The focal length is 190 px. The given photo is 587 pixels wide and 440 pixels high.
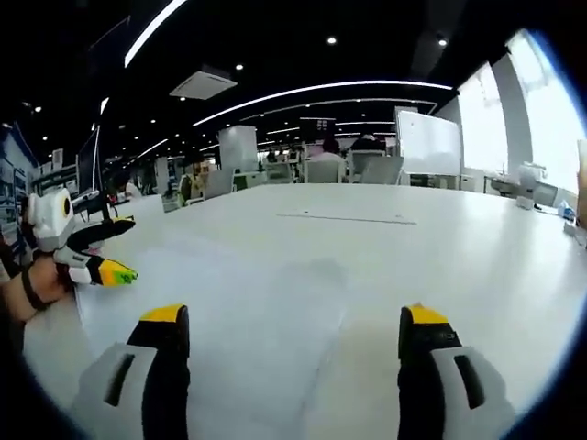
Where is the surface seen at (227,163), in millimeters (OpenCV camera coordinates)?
(-1961, -1763, 5321)

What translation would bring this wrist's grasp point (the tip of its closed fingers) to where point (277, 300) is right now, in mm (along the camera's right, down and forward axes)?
(-26, 14, 35)

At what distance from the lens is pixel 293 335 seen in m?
0.121

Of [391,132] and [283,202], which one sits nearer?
[283,202]

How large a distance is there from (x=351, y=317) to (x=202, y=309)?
0.128 metres

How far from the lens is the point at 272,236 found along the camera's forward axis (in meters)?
0.316

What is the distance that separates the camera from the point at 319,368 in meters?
0.092

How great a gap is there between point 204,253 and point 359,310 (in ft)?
0.738

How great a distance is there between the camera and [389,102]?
13.547ft

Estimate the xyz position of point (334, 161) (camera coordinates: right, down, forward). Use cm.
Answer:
(47.4, -71.8, 215.5)

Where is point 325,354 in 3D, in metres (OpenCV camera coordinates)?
(0.020, 0.085, 0.103)

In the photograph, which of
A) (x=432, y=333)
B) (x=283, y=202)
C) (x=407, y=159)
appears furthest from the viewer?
(x=407, y=159)

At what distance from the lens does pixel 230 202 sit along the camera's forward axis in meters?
0.667

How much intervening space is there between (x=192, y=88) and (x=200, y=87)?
0.490 ft

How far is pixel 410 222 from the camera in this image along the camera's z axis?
1.069ft

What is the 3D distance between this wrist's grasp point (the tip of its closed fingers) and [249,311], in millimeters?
57

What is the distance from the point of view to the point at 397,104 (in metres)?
4.181

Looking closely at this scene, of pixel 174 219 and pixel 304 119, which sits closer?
pixel 174 219

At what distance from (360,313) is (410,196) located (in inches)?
21.86

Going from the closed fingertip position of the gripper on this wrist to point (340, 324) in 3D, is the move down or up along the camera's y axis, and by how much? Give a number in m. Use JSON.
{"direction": "down", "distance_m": 0.021}

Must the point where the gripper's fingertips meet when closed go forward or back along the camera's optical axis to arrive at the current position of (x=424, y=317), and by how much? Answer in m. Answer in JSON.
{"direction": "back", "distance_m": 0.053}

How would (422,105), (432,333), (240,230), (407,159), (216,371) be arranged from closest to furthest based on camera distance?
1. (432,333)
2. (216,371)
3. (240,230)
4. (407,159)
5. (422,105)

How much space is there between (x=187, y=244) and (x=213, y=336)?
9.02 inches

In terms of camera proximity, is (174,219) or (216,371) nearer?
(216,371)

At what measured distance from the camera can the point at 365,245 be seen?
0.842ft

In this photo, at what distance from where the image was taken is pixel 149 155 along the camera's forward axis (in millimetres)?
4565

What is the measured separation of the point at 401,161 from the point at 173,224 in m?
1.065
